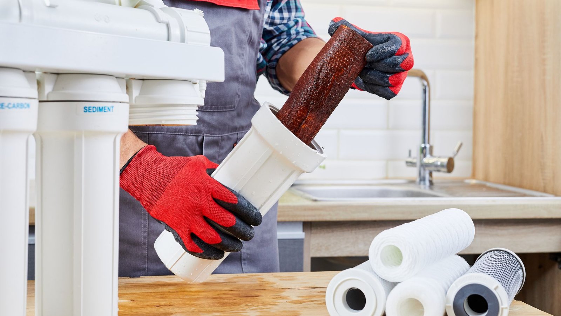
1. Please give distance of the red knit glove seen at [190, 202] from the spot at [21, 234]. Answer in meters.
about 0.269 m
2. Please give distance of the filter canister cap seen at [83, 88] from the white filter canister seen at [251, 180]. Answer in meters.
about 0.296 m
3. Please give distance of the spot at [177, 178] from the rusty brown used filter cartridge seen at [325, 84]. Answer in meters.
about 0.258 m
